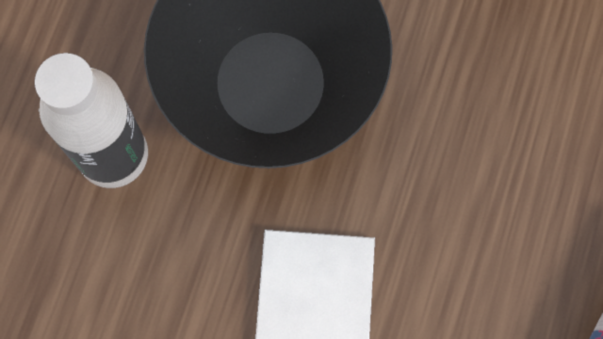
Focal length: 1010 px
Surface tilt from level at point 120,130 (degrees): 89 degrees
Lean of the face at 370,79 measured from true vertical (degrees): 30 degrees
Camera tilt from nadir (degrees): 14 degrees
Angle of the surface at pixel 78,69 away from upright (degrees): 90 degrees
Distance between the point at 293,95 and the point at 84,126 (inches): 7 inches
